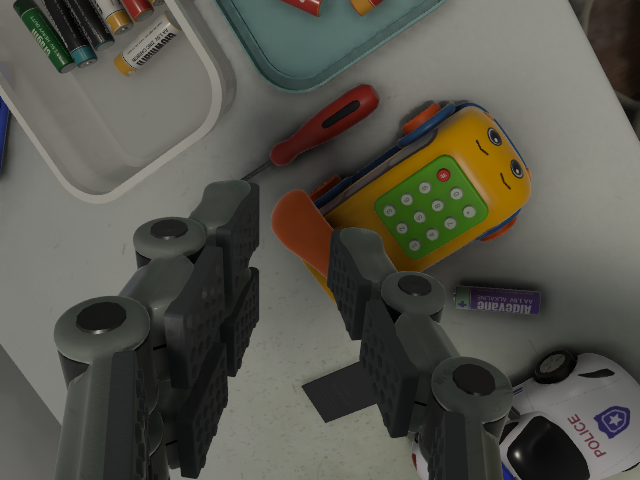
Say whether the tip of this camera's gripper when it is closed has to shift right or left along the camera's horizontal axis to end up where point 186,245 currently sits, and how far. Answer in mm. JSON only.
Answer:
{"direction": "left", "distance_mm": 20}

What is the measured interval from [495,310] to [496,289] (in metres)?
0.01

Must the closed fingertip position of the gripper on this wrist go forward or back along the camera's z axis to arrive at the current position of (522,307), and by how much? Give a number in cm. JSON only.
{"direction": "forward", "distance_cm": 17.7}

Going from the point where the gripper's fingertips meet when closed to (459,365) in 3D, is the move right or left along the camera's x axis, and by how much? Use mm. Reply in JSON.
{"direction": "right", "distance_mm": 33}

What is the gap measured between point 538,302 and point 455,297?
0.156ft

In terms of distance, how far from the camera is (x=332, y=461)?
419mm

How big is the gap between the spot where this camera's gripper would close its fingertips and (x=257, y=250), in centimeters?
23.4

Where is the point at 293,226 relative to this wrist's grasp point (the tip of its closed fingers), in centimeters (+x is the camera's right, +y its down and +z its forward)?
(-0.7, -1.5, 13.1)

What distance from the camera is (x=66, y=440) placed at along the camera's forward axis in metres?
0.07

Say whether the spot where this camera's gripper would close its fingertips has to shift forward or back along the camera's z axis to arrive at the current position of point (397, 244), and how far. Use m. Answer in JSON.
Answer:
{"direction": "forward", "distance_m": 0.140}

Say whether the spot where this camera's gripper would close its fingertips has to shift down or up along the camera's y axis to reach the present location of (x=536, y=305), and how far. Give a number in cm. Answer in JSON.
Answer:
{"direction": "down", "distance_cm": 3.0}

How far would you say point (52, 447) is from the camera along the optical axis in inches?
20.97

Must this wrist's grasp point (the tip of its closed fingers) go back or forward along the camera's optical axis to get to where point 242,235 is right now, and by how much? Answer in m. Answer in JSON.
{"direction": "back", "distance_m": 0.020}

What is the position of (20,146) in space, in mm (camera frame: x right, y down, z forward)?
(-222, -69, 403)

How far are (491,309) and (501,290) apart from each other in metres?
0.01

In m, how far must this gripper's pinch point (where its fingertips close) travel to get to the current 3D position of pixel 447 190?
0.14

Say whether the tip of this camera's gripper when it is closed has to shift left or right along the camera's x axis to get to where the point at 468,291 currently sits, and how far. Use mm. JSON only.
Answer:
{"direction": "right", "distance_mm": 98}

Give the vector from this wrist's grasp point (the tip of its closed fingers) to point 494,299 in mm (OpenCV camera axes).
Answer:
(112, 28, 181)

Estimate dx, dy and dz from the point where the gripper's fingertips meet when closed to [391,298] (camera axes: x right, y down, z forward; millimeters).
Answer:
(23, 5, -24)

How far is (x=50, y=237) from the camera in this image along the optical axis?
0.42 meters
